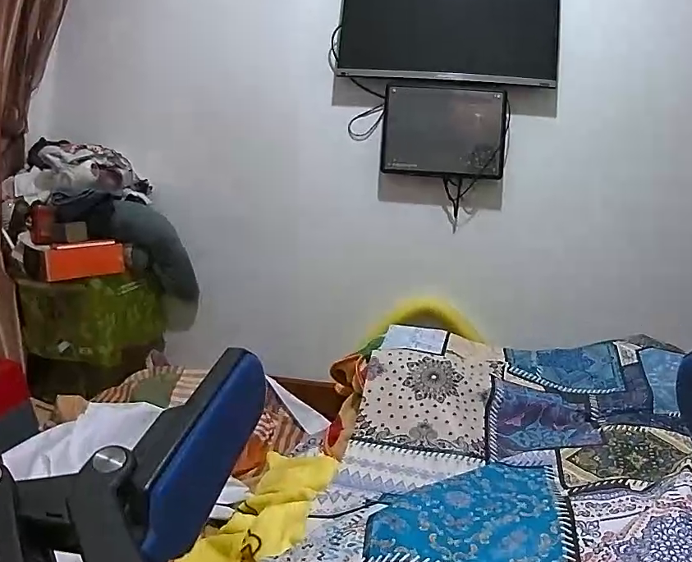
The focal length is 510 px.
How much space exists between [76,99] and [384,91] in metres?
1.371

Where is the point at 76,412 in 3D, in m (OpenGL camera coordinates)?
(-0.582, -0.287, -0.936)

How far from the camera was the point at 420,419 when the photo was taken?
0.822 meters

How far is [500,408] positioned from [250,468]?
524mm

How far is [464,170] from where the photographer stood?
1547 mm

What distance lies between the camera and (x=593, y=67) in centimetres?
145.0

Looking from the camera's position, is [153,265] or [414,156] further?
[153,265]

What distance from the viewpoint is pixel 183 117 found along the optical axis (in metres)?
1.794

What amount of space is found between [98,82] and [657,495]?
2255mm

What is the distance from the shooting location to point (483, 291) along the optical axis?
1694 millimetres

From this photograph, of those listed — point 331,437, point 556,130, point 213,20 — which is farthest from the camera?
point 213,20

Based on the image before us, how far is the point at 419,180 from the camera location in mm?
1659

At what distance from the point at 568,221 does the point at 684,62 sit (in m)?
0.744

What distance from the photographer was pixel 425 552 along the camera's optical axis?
1.520 ft

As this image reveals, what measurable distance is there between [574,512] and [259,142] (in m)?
1.567

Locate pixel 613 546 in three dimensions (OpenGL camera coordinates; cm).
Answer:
(25.7, -29.4, -42.6)

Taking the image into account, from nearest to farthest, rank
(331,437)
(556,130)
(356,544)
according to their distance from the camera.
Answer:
(356,544) < (331,437) < (556,130)

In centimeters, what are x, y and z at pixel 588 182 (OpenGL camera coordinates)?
(81.4, 32.6, -153.6)

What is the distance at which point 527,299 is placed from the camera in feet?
5.473

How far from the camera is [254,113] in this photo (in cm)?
173.2

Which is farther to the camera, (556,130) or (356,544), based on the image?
(556,130)

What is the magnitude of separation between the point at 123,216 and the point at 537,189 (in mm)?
1403

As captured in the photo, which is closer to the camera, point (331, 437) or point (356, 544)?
point (356, 544)
